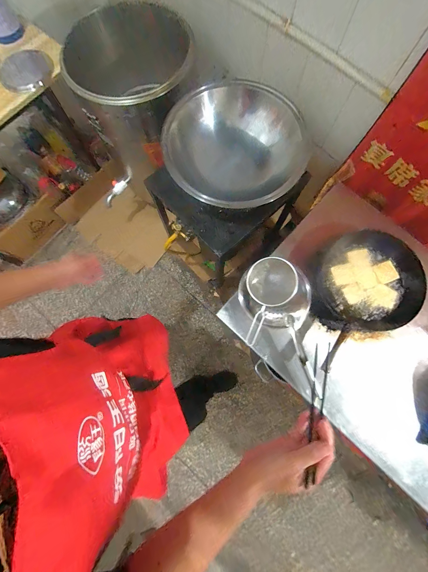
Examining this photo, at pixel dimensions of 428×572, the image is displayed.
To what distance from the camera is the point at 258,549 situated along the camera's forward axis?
52.87 inches

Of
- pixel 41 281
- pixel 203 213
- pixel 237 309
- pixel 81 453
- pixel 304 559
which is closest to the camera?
pixel 81 453

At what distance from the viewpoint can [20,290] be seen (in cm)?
51.6

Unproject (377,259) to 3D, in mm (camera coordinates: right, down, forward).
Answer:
(551, -90, 805)

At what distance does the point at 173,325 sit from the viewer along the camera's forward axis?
1.56m

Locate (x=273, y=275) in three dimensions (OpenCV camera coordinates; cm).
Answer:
(18.6, -3.1, 74.0)

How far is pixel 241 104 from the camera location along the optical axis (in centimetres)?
85.2

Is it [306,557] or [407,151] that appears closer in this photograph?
[407,151]

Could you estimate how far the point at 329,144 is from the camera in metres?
1.08

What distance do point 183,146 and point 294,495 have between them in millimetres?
1894

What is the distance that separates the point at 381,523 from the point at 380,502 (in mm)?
133

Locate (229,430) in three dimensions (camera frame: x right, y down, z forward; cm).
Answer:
(9.2, 86.7, 143.8)

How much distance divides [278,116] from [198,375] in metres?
1.35

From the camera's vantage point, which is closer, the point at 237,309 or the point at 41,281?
the point at 41,281

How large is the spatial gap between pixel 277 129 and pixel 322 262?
48.3 centimetres

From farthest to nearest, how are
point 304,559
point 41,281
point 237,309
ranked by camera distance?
point 304,559, point 237,309, point 41,281

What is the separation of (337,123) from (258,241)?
25.51 inches

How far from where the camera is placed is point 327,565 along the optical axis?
4.360ft

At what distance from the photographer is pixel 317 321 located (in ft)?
2.63

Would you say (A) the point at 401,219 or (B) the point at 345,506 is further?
(B) the point at 345,506

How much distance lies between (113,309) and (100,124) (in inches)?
40.09

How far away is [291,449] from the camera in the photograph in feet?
1.22

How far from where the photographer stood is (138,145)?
1238mm
